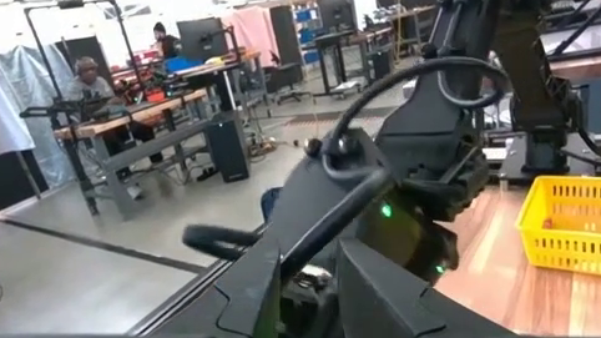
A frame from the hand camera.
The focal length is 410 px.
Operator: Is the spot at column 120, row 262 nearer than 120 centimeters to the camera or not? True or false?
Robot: false
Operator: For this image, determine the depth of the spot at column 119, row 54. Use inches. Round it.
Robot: approximately 177 inches
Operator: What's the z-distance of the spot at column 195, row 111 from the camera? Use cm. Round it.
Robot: approximately 410 centimeters
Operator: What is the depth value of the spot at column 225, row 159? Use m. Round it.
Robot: approximately 3.90 meters
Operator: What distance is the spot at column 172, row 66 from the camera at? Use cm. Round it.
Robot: approximately 430 centimeters
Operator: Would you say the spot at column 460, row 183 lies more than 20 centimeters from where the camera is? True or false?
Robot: true
